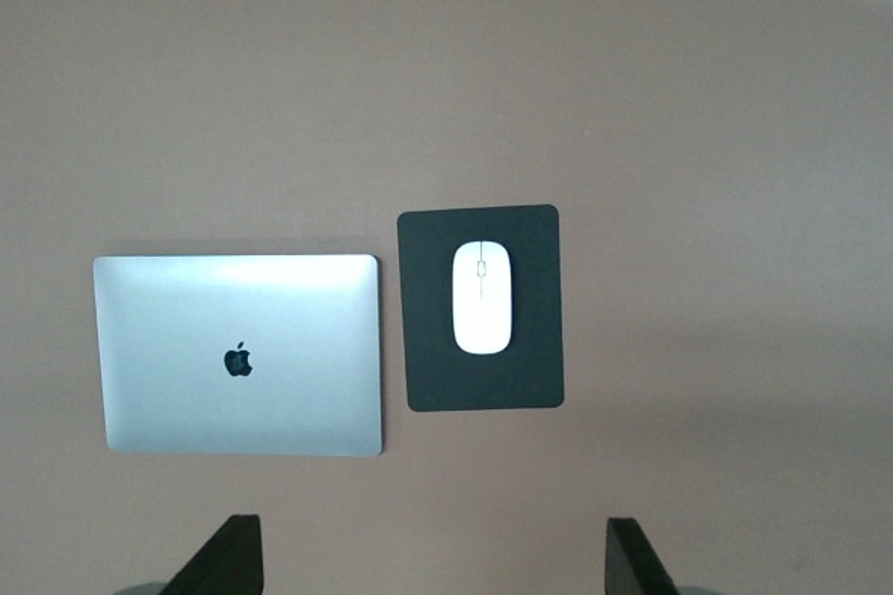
Question: Gripper needs to face the white mouse. What's the shift across and up/down? [centimeters] Digits only. Positive means left and up.
Answer: [-2.0, +8.5]

Question: Distance from the jaw tips to the white mouse along the approach axis? [centimeters] Digits only.
Answer: 42.8

